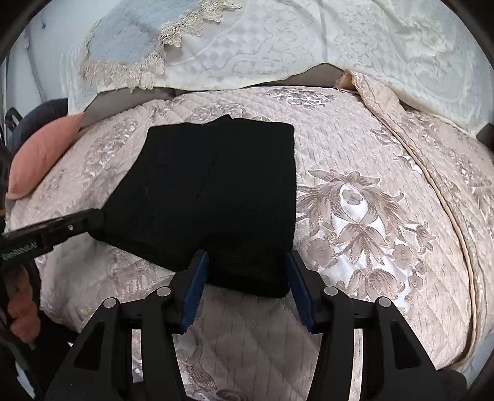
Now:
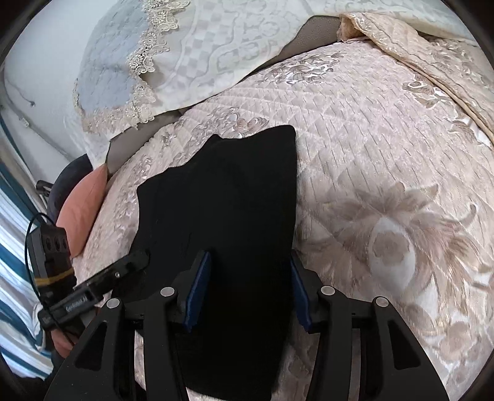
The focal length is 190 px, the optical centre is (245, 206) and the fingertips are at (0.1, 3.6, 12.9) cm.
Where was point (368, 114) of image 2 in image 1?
[343, 137]
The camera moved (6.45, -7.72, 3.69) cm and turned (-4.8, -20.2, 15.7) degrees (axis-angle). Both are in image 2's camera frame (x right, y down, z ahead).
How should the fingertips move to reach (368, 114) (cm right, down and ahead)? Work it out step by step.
Match in image 1: (343, 137)
Lens distortion: too large to triangulate
Depth ≈ 12.8 cm
Right of the camera ≈ 10.9 cm
Down from the camera ≈ -8.1 cm
Offset = (right, down, depth) − fingertips = (10.9, -8.1, 12.8) − (0.1, 3.6, 12.9) = (10.8, -11.7, -0.1) cm
Between the fingers? no
